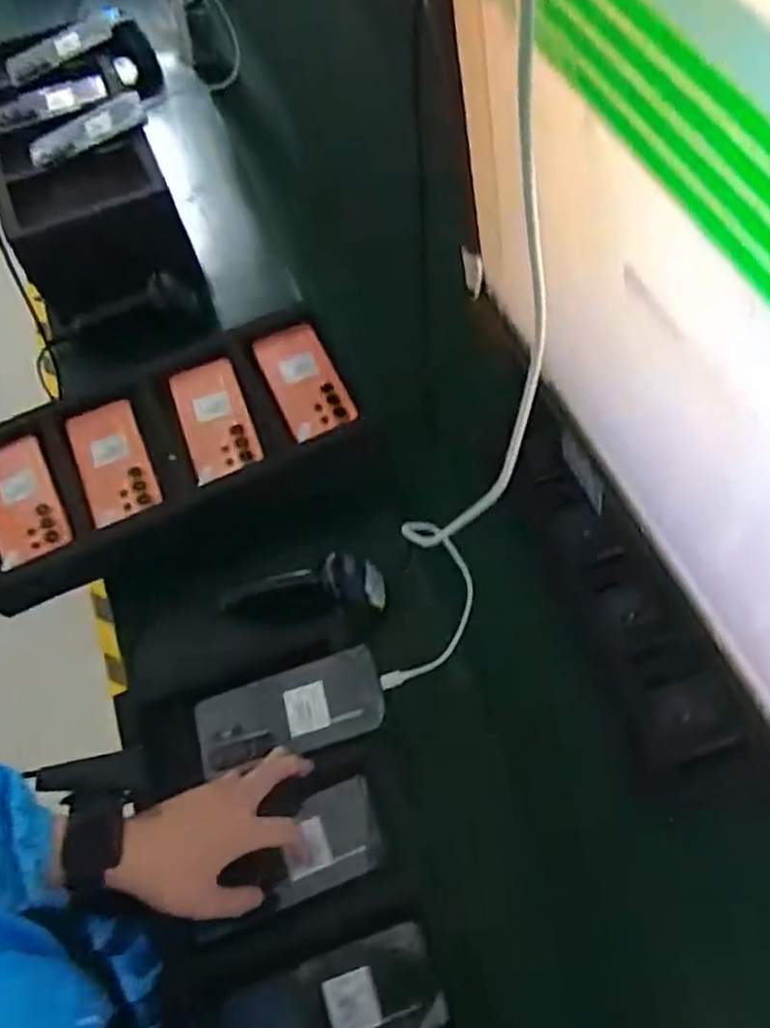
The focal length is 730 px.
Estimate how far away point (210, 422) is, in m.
0.861
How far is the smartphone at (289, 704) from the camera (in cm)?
65.2
